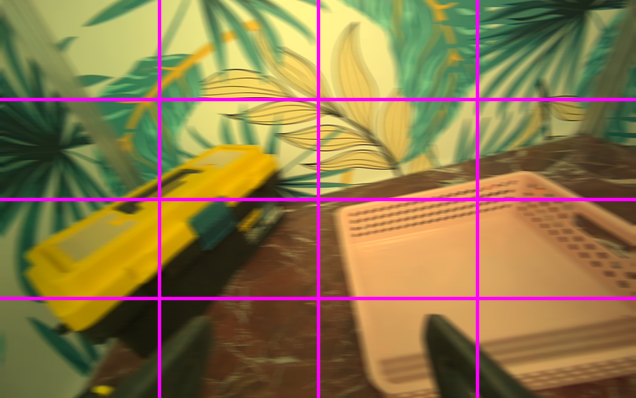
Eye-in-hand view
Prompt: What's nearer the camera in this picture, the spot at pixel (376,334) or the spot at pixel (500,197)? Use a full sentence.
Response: Of the spot at pixel (376,334) and the spot at pixel (500,197), the shallower in depth is the spot at pixel (376,334).

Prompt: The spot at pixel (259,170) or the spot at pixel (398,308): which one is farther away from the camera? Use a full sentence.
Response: Comparing how far the spot at pixel (259,170) and the spot at pixel (398,308) are from the camera, the farther is the spot at pixel (259,170).

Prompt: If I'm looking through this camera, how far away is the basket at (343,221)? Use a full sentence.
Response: The z-distance from the camera to the basket at (343,221) is 0.369 m.

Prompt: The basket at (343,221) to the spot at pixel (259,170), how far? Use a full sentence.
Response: The 3D distance between the basket at (343,221) and the spot at pixel (259,170) comes to 0.186 m.

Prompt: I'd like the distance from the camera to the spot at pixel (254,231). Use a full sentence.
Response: As far as I can tell, the spot at pixel (254,231) is 0.452 m from the camera.

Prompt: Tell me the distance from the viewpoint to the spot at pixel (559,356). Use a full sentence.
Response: From where the picture was taken, the spot at pixel (559,356) is about 0.247 m away.

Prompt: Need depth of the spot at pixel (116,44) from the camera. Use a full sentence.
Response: The depth of the spot at pixel (116,44) is 0.435 m.

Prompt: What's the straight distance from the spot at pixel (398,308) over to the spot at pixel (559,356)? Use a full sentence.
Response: The Euclidean distance from the spot at pixel (398,308) to the spot at pixel (559,356) measures 0.170 m.

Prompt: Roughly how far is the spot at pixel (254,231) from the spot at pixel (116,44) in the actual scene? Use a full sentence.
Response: The vector from the spot at pixel (254,231) to the spot at pixel (116,44) has a length of 0.436 m.

